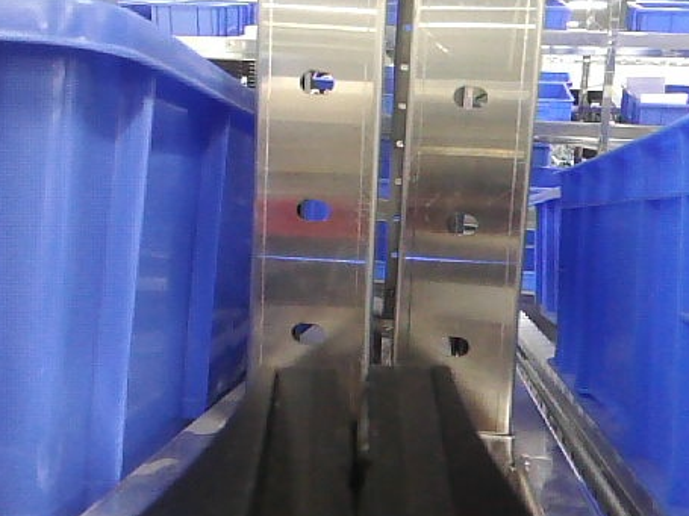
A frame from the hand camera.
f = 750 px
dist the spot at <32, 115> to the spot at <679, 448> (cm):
28.1
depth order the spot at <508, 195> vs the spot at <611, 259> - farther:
spot at <611, 259>
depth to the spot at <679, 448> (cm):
32.1
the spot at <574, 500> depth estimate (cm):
28.3
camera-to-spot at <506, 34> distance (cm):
26.8
